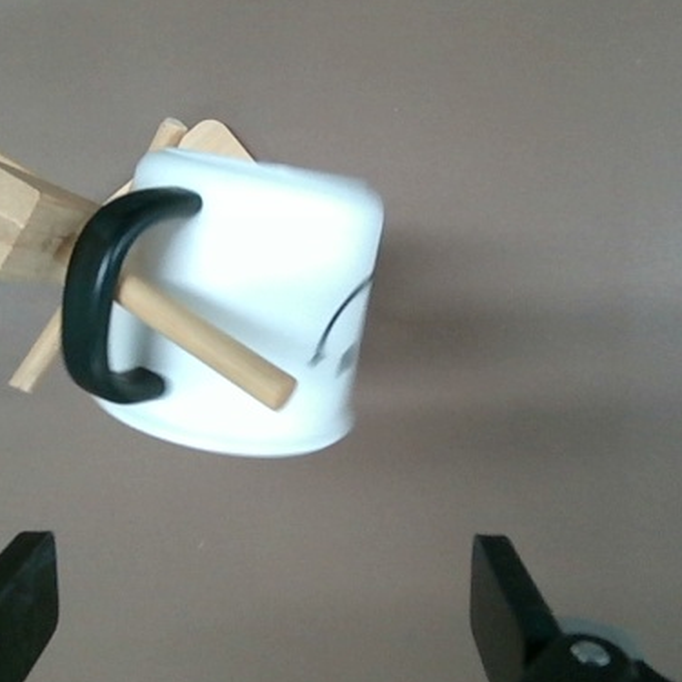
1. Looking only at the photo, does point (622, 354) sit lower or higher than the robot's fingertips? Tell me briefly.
In the photo, point (622, 354) appears higher than the robot's fingertips.
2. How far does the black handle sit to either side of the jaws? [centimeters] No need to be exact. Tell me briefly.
Approximately 4 cm to the left.
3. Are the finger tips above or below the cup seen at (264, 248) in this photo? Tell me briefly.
In the photo, the finger tips are below the cup seen at (264, 248).
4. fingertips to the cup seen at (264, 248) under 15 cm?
yes
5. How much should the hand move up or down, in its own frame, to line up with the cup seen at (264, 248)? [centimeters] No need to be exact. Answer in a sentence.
The gripper should go 7 cm up.
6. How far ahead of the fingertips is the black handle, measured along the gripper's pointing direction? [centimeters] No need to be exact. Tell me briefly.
Close to 3 cm.
